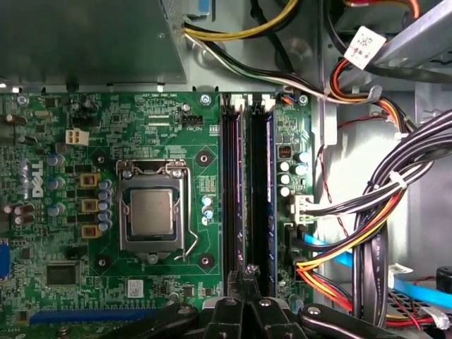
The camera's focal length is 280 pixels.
- To put the processor socket at the image centre by sliding the object itself, should it move left or right?
= right
- On which side should I place a label so it stays clear of the processor socket, right or left?
= right
